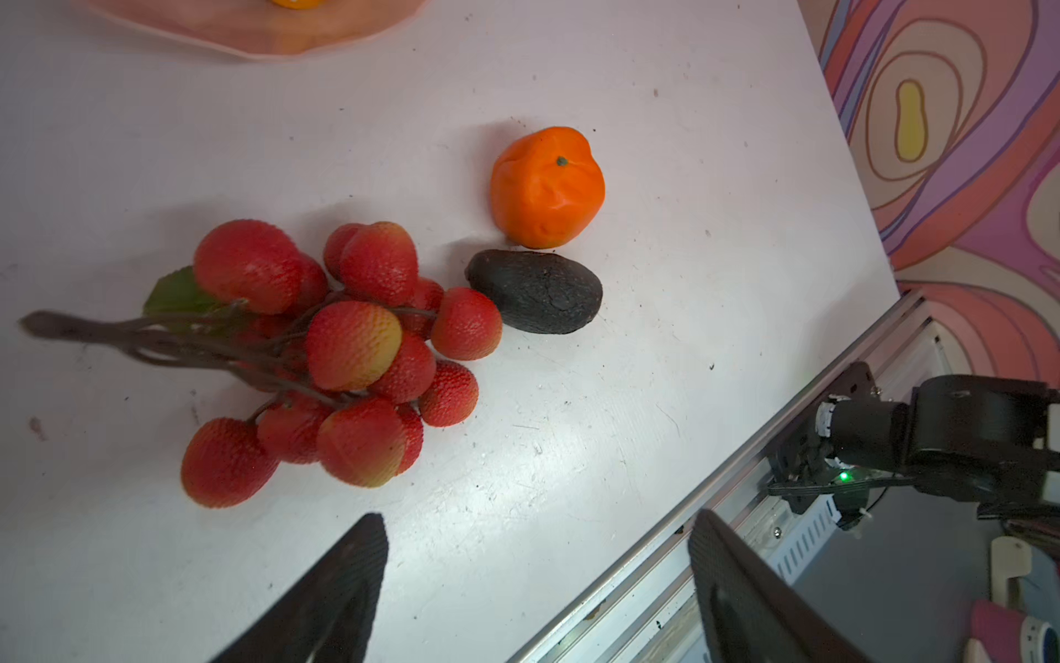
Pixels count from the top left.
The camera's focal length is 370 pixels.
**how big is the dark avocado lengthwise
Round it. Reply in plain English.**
around 9 cm

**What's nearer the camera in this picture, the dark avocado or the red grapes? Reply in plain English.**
The red grapes, I think.

